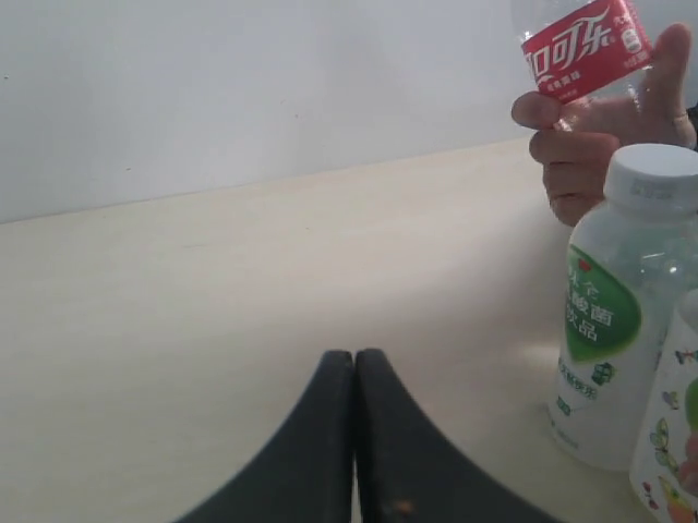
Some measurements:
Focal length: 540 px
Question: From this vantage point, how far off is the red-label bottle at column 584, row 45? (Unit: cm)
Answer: 27.3 cm

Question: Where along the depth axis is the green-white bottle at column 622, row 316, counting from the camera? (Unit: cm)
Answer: 24.7 cm

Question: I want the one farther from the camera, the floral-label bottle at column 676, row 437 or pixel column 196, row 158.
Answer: pixel column 196, row 158

